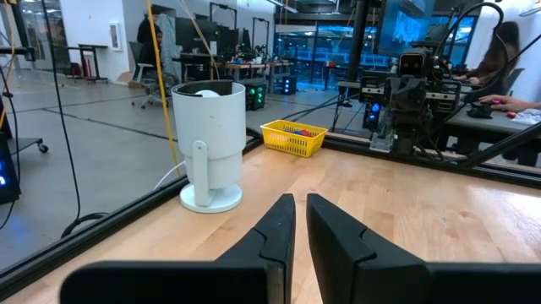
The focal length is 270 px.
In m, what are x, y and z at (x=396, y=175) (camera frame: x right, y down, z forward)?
(0.279, 0.045, 0.618)

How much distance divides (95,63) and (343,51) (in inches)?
189.41

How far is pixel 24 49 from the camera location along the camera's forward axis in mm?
2520

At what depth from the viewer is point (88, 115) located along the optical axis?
3605mm

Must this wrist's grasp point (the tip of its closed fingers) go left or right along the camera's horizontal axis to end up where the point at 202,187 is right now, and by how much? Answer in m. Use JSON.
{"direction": "left", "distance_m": 0.113}

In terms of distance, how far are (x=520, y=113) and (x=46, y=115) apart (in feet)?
14.910

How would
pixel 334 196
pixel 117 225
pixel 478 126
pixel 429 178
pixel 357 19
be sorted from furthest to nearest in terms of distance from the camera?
pixel 357 19 > pixel 478 126 > pixel 429 178 > pixel 334 196 > pixel 117 225

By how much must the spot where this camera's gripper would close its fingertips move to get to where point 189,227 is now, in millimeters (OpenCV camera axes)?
(-128, 84, 279)

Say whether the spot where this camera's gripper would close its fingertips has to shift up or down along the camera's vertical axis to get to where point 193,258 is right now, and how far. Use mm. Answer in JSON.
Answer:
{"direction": "down", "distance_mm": 107}

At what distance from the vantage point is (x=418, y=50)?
1.726 feet

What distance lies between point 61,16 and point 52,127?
357.9 cm

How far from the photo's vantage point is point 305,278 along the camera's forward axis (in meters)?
0.315

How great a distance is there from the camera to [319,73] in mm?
4919

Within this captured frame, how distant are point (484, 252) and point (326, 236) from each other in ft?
1.416

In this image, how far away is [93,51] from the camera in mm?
5313

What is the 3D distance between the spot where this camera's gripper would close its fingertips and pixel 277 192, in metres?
0.399

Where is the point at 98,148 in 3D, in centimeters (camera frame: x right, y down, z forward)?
(-166.8, -6.7, 260.3)

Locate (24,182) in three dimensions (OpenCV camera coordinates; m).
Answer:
(-1.780, 0.199, 1.948)

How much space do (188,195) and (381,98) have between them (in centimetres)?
42.4

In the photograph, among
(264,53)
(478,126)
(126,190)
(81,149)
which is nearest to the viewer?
(478,126)

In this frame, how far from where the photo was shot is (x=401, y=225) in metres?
0.432

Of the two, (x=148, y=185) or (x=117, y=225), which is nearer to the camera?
(x=117, y=225)

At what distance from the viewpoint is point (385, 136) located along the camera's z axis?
0.785 metres

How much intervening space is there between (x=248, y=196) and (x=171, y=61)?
3.882 metres

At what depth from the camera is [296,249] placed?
36.0 centimetres

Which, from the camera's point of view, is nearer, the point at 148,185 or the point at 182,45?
the point at 148,185

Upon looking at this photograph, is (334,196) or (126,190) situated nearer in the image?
(334,196)
